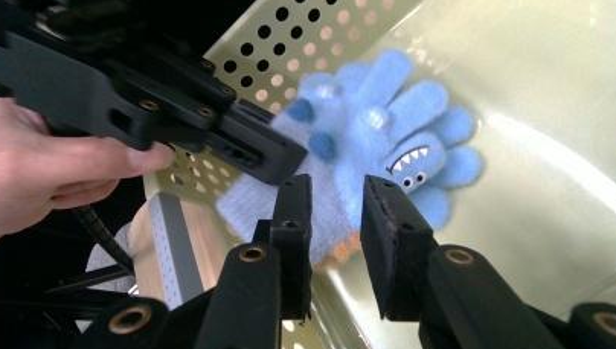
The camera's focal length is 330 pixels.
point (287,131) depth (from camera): 15cm.
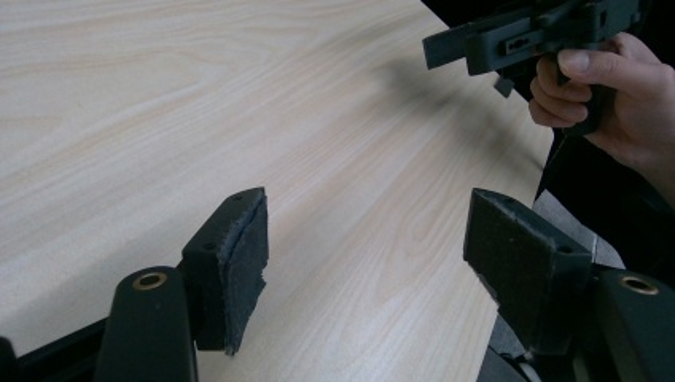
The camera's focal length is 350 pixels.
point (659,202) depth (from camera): 31cm.
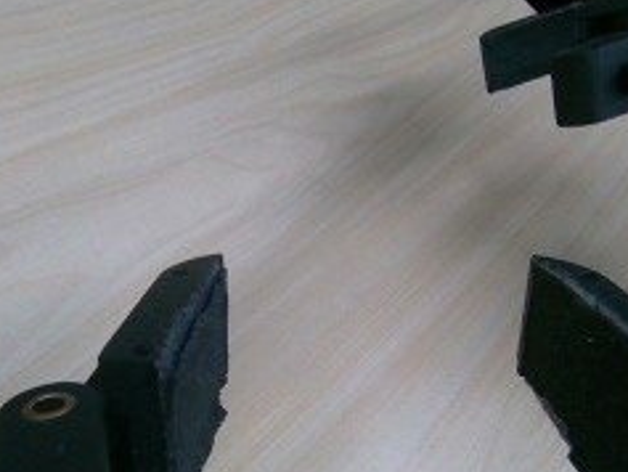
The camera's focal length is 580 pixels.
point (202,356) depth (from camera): 9cm.
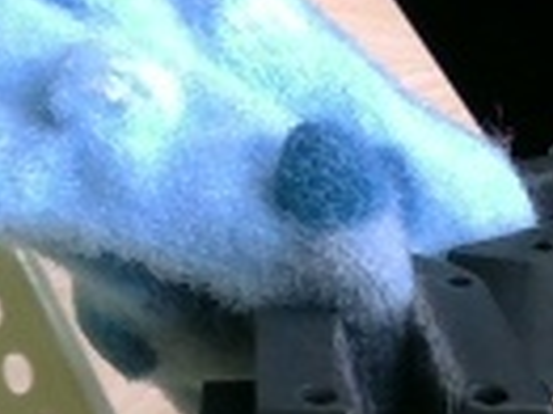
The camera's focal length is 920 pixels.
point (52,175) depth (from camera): 9cm.
